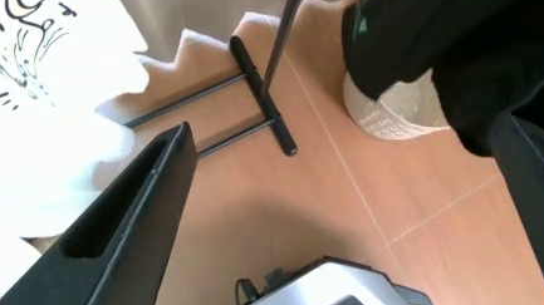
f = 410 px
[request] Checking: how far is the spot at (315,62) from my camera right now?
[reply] 1.31m
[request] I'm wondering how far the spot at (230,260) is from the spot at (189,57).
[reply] 0.61m
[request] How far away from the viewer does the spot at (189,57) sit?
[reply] 1.26m
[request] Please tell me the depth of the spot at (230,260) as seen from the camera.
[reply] 1.17m
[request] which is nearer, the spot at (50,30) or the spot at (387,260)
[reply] the spot at (50,30)
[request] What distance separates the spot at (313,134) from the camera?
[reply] 1.26m
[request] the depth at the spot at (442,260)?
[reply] 1.24m
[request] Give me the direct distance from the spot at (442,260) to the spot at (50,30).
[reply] 1.18m
